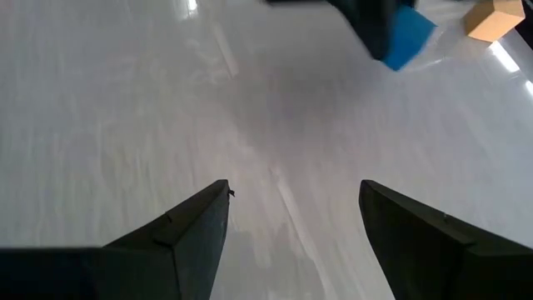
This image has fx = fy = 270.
> What is the depth gap between the gripper fingertips and the tan cube @ (x=495, y=16), along the approach direction only? Tell me briefly.
Roughly 7.0 in.
> how to center the jaws on the tan cube @ (x=495, y=16)? left or right, up or down, how much
Tell me briefly.
You'd go 7.8 in right and 3.3 in up.
